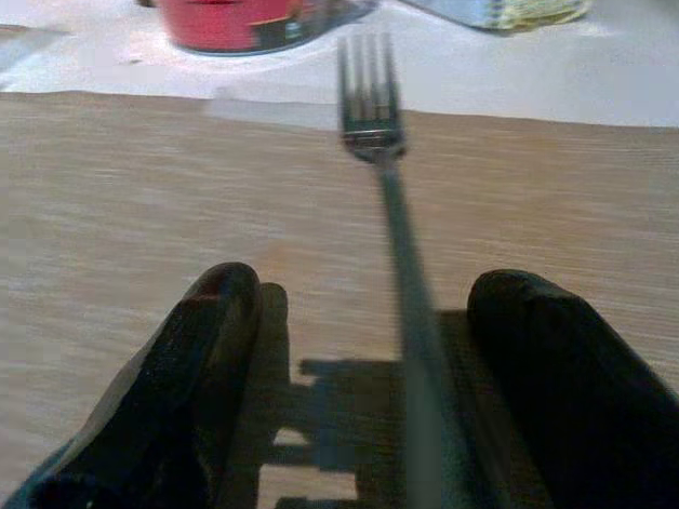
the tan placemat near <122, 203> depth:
146 mm.
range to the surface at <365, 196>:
144 mm.
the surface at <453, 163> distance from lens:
155 mm.
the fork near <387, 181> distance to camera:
149 mm.
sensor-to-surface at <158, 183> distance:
153 mm.
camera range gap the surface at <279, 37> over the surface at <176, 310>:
169 mm.
